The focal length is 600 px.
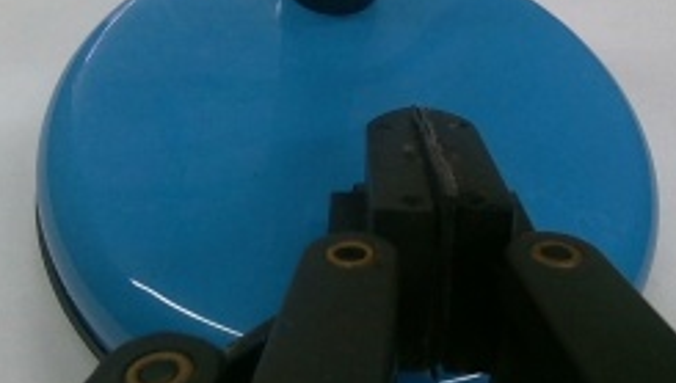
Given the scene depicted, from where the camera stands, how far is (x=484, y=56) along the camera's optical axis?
0.464 feet

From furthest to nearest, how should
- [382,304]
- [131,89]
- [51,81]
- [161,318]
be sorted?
[51,81], [131,89], [161,318], [382,304]

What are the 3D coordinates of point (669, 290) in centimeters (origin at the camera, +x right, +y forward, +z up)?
(7.7, 13.9, -2.3)

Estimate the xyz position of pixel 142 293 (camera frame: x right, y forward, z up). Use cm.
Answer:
(-3.3, 10.4, -1.7)

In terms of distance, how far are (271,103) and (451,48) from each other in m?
0.05

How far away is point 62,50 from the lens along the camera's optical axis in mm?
164

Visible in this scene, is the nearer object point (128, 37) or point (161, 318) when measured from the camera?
point (161, 318)

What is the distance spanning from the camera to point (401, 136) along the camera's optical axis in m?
0.10

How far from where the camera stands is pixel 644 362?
54mm

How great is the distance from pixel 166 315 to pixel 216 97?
0.05 meters

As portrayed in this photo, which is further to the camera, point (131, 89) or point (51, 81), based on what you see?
point (51, 81)

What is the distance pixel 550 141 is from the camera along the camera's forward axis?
128mm

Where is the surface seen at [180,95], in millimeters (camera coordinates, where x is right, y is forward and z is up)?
(-33, 126, 21)

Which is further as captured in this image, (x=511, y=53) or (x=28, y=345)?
(x=511, y=53)

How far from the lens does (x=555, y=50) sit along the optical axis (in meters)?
0.14

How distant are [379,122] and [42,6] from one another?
122 millimetres

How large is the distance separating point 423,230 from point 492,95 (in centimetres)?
6.7

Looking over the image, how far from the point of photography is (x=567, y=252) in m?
0.07

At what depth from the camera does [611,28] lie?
7.67 inches

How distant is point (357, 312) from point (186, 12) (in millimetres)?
103

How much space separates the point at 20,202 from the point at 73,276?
1.46 inches

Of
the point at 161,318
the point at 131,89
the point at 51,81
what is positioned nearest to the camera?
the point at 161,318

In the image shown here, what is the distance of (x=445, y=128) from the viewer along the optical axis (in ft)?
0.32
